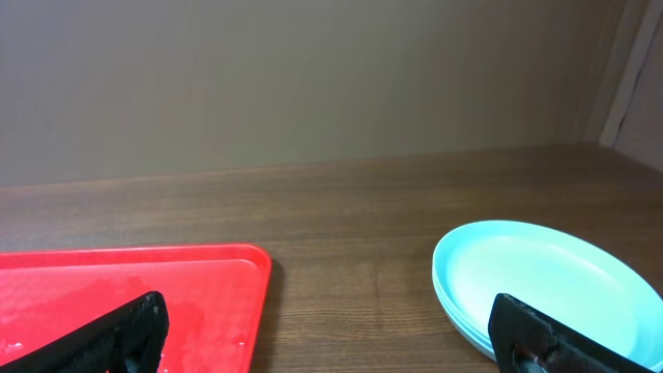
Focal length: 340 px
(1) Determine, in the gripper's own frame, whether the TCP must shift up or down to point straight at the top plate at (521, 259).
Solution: Down.
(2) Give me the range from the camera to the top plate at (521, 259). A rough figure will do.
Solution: Approximately 35 centimetres.
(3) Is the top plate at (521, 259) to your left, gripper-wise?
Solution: No.
